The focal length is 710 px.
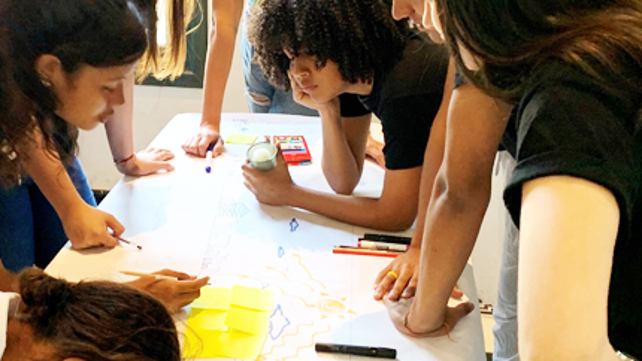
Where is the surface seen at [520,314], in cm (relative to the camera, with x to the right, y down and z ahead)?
(17, 12, 66)

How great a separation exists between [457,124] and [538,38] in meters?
0.29

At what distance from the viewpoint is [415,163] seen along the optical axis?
1398 mm

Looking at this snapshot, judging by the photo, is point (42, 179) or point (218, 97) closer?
point (42, 179)

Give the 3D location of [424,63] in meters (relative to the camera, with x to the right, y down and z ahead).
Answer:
(0.19, -0.22, 1.39)

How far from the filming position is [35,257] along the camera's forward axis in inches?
61.1

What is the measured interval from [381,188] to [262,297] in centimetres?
54

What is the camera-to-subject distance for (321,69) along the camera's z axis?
1.43 m

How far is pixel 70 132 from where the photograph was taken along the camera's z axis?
1.25 meters

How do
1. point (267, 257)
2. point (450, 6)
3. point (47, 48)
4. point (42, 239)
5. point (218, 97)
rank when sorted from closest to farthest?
1. point (450, 6)
2. point (47, 48)
3. point (267, 257)
4. point (42, 239)
5. point (218, 97)

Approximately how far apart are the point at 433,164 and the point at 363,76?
0.23 m

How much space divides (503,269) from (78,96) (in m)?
0.99

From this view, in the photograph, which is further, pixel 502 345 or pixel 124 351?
pixel 502 345

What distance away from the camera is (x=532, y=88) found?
70 cm

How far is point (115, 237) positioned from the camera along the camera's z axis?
1337 mm

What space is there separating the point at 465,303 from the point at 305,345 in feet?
0.95

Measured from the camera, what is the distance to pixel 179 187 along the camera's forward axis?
1.60 meters

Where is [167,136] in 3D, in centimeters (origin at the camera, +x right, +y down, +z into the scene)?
(-42, -12, 191)

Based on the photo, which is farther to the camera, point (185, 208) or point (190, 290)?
point (185, 208)

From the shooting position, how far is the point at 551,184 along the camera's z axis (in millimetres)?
622

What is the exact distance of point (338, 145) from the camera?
1606 millimetres

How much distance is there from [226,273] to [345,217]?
1.02 feet

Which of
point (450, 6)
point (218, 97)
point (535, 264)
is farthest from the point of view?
point (218, 97)
